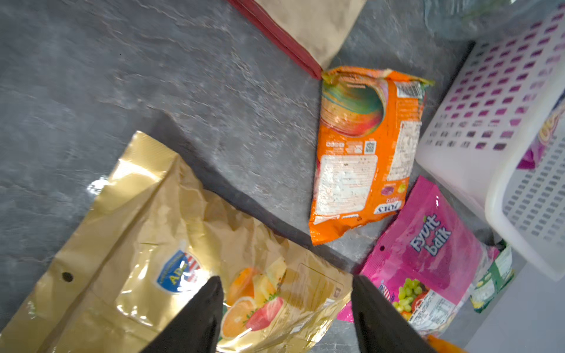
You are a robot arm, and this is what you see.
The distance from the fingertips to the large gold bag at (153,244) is 4.0 inches.
